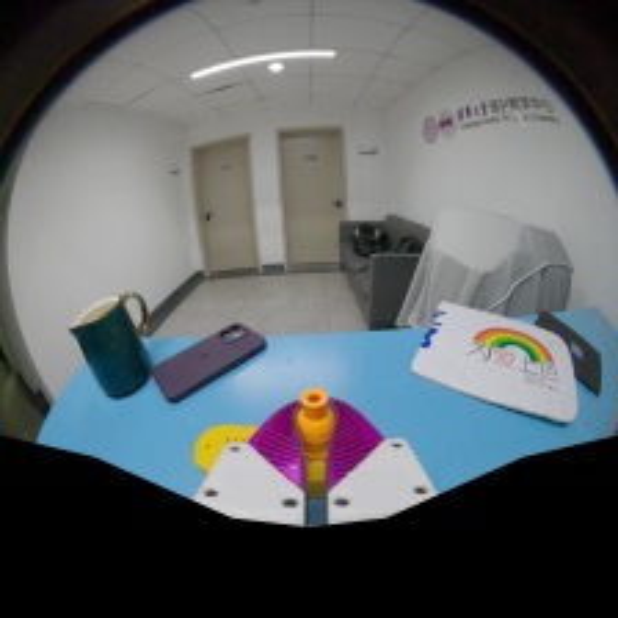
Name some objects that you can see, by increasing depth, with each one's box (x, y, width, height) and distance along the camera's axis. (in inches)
yellow plastic object: [298, 389, 36, 75]; 4.9 in
yellow plastic object: [306, 461, 20, 36]; 5.4 in
yellow plastic object: [193, 425, 64, 47]; 6.3 in
purple smartphone: [152, 323, 113, 80]; 10.6 in
gray sofa: [339, 215, 91, 116]; 61.1 in
black bag: [392, 237, 33, 17]; 75.3 in
black bag: [353, 223, 36, 34]; 94.0 in
beige door: [196, 138, 63, 135]; 115.7 in
beige door: [279, 130, 69, 135]; 118.2 in

